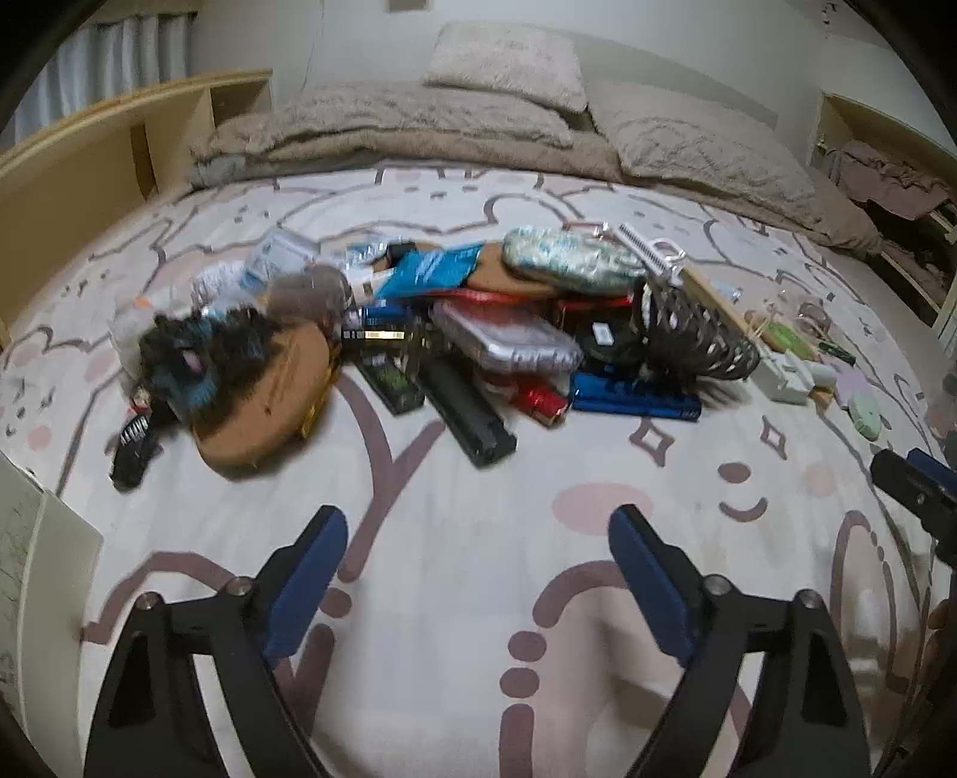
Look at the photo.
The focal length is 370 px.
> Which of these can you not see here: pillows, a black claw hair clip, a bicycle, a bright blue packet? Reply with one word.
Bicycle
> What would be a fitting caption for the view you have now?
Assorted small items piled on a bed
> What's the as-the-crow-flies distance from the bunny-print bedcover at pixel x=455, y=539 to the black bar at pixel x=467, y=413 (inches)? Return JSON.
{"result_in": 2.5}
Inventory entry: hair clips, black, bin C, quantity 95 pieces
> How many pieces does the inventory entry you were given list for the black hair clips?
The entry lists 95 pieces.
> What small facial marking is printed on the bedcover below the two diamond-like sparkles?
A curved smile
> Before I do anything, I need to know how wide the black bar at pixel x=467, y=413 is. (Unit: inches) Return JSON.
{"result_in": 0.9}
